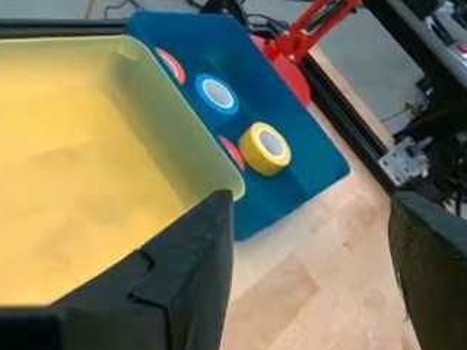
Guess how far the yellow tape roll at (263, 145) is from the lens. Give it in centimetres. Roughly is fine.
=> 55 cm.
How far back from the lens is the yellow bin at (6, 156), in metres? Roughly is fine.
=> 0.36 m.
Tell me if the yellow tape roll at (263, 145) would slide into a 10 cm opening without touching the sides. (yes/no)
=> Yes.
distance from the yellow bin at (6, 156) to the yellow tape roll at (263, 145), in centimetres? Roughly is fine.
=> 27 cm.
